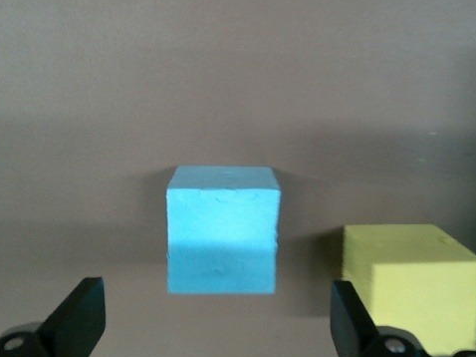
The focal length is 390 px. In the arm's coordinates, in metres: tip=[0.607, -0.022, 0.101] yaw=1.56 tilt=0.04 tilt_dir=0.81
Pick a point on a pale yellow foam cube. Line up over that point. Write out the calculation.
Pale yellow foam cube: at (411, 284)
Going straight down, the gripper lands at: (223, 246)
Error right in the image ≈ 0.106 m
Error up in the image ≈ -0.025 m
Image right, in the arm's axes = (cos(yaw), sin(yaw)) = (cos(1.56), sin(1.56)) = (0.011, 1.000)
Image up, in the arm's axes = (-sin(yaw), cos(yaw)) = (-1.000, 0.011)
Move = error right * image right + error up * image up = 0.106 * (0.011, 1.000) + (-0.025) * (-1.000, 0.011) = (0.026, 0.106) m
Target = tip + move = (0.607, -0.022) + (0.026, 0.106) = (0.633, 0.084) m
Length of the move = sqrt(0.026^2 + 0.106^2) = 0.109 m
Already lined up (within 0.02 m)? 0.109 >= 0.02, so no
